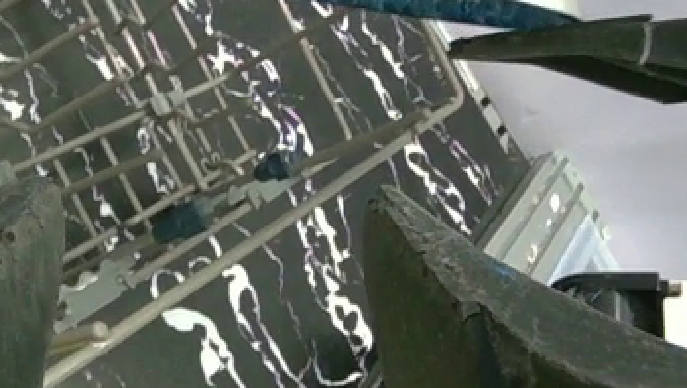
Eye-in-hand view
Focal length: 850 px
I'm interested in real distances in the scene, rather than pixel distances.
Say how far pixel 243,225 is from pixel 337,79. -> 15.9 centimeters.
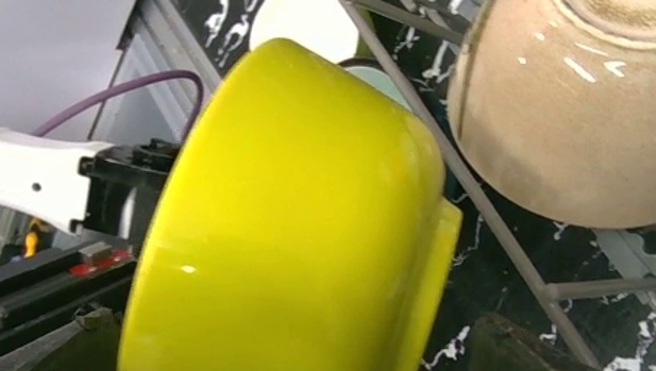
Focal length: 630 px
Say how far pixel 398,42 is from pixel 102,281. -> 30.7 centimeters.
